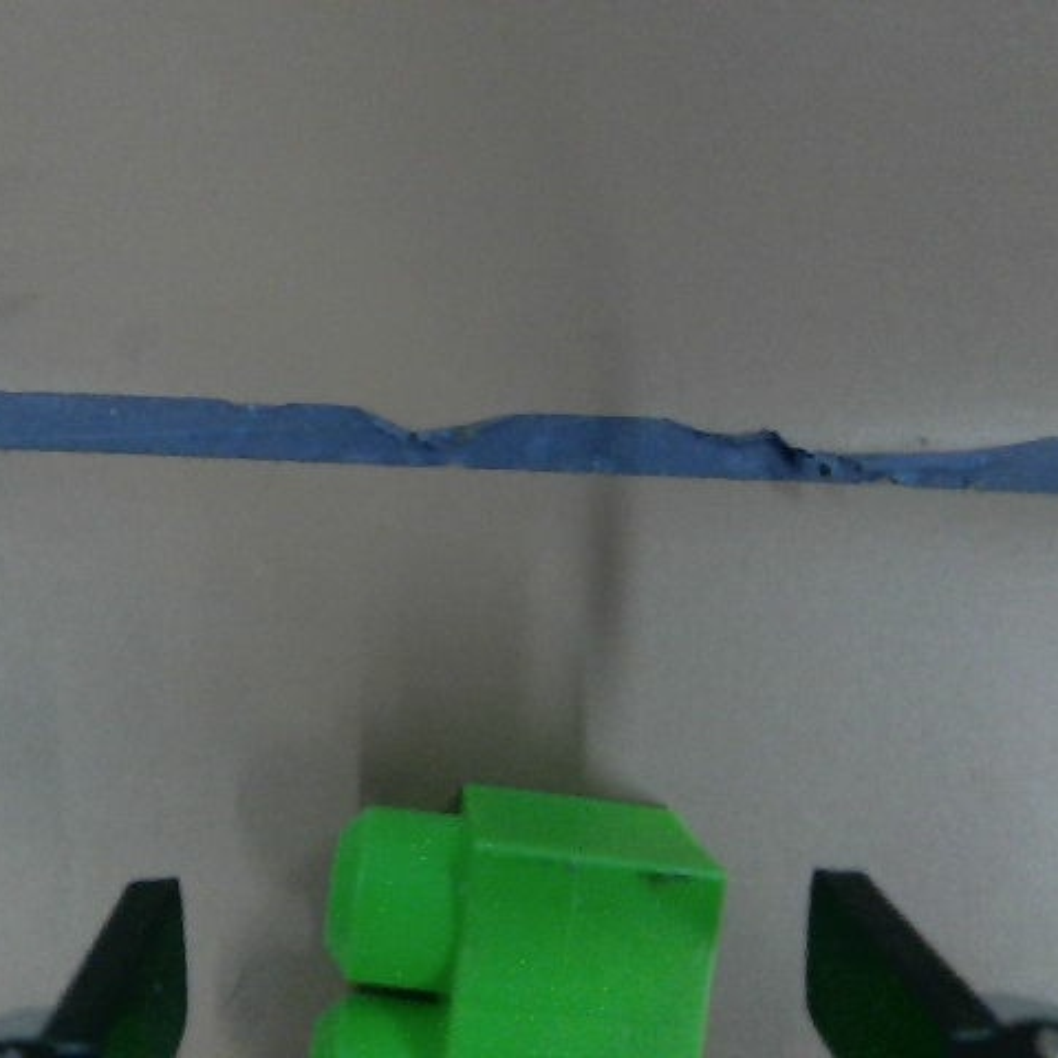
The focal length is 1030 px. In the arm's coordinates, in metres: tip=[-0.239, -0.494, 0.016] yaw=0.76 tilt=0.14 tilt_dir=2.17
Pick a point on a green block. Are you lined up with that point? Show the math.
Green block: at (567, 904)
Where the gripper would land: (489, 898)
Gap right in the picture ~ 0.011 m
Gap up in the picture ~ 0.002 m
Picture right, in the arm's axes = (cos(yaw), sin(yaw)) = (cos(0.76), sin(0.76)) = (0.725, 0.689)
Picture up, in the arm's axes = (-sin(yaw), cos(yaw)) = (-0.689, 0.725)
Move = gap right * picture right + gap up * picture up = 0.011 * (0.725, 0.689) + 0.002 * (-0.689, 0.725) = (0.007, 0.009) m
Goal = tip + move = (-0.239, -0.494) + (0.007, 0.009) = (-0.232, -0.485) m
Distance to move = sqrt(0.007**2 + 0.009**2) = 0.011 m
Lined up (within 0.02 m)? 0.011 < 0.02, so yes
